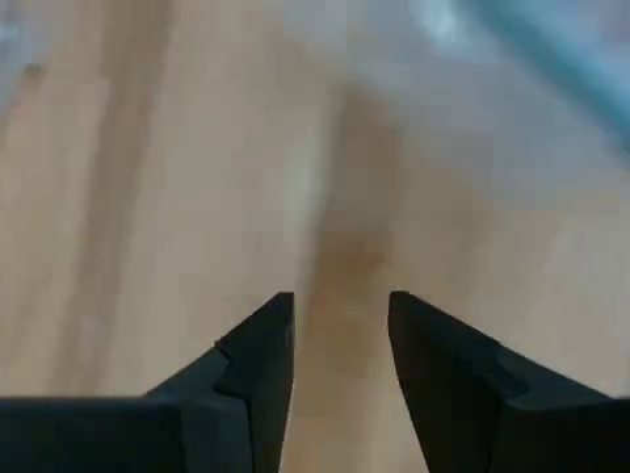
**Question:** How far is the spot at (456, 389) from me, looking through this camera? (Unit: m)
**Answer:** 0.071 metres.

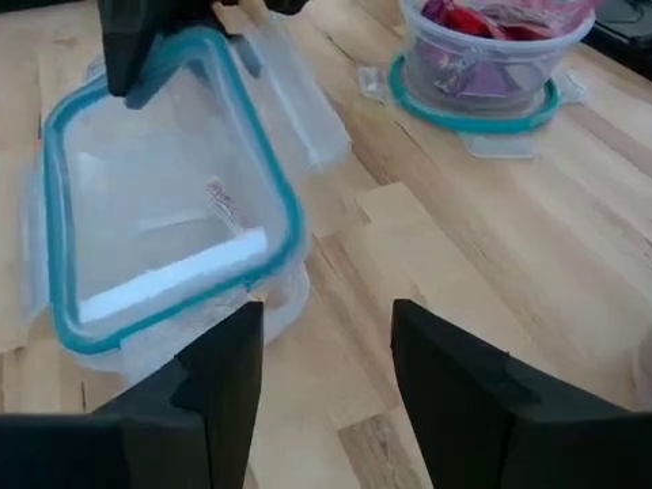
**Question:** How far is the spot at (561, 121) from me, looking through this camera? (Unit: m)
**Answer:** 0.427 metres.

